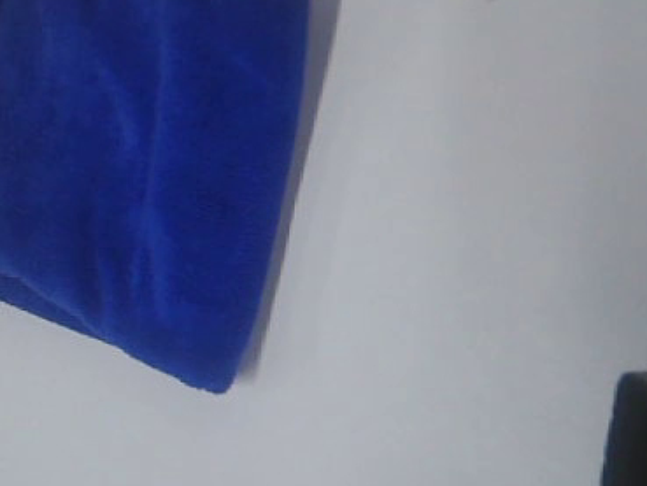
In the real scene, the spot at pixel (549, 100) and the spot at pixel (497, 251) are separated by 5.5 cm, point to point.
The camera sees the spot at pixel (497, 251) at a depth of 31.2 cm.
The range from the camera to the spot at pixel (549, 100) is 30.7 cm.
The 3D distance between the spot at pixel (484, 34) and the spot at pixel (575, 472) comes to 15.4 cm.
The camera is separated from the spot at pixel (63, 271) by 35.5 cm.
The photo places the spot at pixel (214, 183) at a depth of 32.8 cm.
